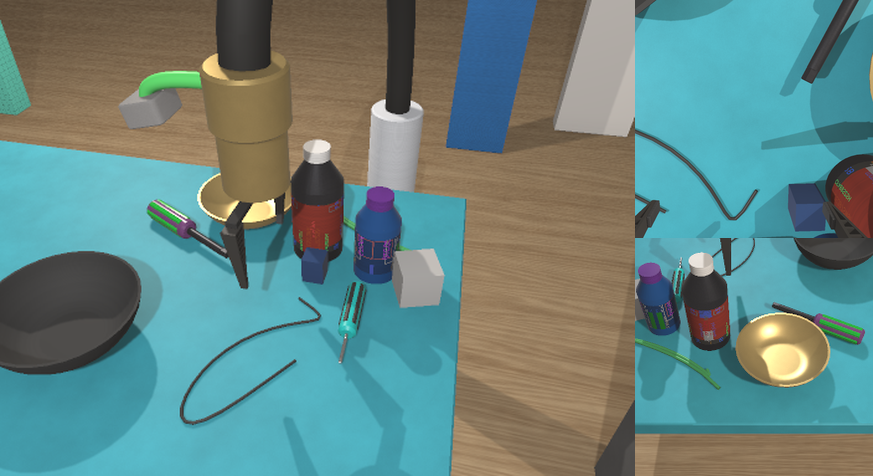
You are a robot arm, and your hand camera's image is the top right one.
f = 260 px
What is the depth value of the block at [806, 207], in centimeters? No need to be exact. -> 21 centimeters
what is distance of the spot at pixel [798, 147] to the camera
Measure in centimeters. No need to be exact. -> 23 centimeters
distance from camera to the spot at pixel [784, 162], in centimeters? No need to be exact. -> 23 centimeters
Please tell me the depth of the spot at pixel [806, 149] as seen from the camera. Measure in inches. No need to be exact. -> 9 inches
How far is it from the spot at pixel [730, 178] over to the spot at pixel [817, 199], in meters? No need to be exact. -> 0.08 meters
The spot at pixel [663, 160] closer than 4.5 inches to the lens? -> no
